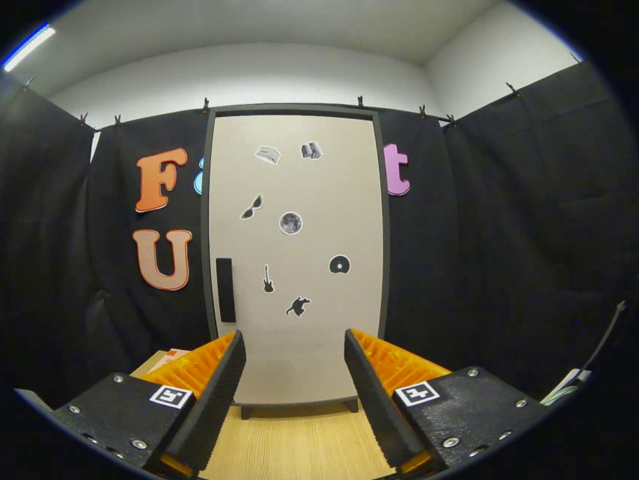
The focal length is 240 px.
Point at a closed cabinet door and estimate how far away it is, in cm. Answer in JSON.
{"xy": [294, 252], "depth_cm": 51.1}
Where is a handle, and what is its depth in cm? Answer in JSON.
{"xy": [224, 290], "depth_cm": 47.0}
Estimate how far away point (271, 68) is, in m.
1.194
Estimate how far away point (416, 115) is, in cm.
123.7
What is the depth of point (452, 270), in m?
1.118
